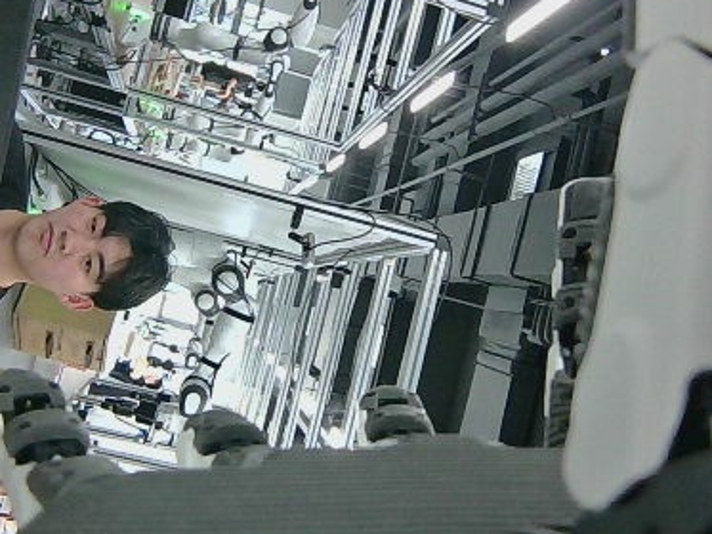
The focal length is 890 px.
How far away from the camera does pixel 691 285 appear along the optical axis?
7.7cm

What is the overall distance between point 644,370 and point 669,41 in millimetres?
51

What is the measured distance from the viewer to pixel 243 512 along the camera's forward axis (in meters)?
0.106

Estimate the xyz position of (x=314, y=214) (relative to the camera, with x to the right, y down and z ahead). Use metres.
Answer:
(-0.104, -0.130, 2.181)

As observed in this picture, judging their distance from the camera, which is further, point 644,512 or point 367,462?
point 367,462

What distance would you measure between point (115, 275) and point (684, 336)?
1.531m

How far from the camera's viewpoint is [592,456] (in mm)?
81

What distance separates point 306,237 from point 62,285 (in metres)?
0.842

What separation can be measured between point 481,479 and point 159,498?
41mm

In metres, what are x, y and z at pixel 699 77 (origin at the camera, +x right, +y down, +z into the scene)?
(0.041, -0.022, 0.104)

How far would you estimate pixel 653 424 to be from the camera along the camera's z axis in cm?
7.6

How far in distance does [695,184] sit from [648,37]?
1.55 inches

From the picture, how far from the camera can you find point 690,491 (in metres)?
0.071

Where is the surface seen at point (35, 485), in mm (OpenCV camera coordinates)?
(-67, 45, 185)

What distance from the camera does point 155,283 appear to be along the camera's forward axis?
1.589 meters

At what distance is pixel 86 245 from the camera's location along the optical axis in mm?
1514

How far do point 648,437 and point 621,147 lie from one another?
1.11 inches

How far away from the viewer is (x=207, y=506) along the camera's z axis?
0.352 ft

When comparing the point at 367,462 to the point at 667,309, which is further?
the point at 367,462

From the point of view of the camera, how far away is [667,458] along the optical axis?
0.248 feet
